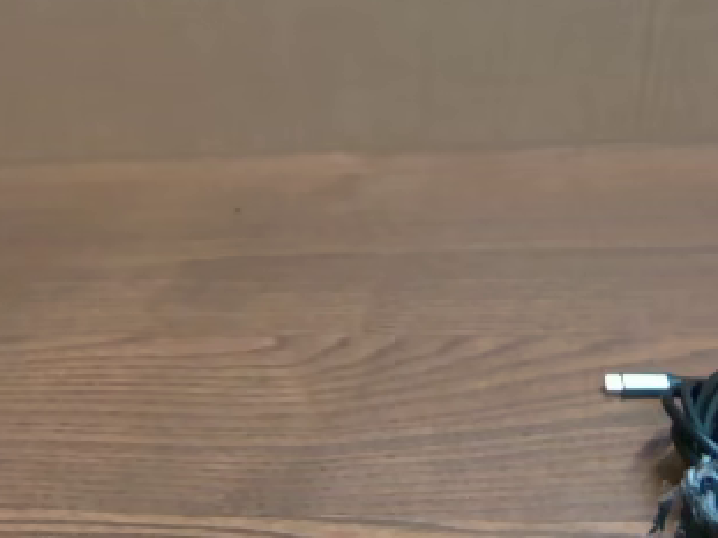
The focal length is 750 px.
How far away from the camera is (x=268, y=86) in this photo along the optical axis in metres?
0.594

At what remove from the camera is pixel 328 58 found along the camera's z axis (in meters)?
0.580

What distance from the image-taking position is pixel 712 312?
0.404 meters

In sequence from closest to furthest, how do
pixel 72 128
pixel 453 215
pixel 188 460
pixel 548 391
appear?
1. pixel 188 460
2. pixel 548 391
3. pixel 453 215
4. pixel 72 128

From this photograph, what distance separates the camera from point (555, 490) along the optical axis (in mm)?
310

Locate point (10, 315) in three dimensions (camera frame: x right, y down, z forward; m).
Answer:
(-0.211, 0.028, 0.443)

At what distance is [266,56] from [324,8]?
5.9cm

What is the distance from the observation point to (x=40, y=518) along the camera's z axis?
310mm

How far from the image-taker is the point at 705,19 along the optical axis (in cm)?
55.0

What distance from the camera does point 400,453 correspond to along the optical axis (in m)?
0.332

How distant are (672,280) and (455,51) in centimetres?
24.5

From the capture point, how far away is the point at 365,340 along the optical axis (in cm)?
40.1

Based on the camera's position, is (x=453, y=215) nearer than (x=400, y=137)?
Yes

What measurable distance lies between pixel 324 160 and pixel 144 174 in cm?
14.8

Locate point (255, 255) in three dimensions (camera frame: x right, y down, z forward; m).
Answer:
(-0.068, -0.009, 0.484)

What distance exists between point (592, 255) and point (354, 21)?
25.2cm

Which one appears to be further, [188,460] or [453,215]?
[453,215]

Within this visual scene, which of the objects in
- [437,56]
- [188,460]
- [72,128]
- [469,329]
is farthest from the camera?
[72,128]

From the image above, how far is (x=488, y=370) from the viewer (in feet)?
1.231

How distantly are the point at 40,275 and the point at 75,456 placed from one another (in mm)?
178

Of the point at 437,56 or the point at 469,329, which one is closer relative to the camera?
the point at 469,329

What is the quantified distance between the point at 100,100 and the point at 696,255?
1.515 ft

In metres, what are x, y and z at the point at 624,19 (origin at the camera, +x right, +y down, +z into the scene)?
(0.194, -0.183, 0.554)
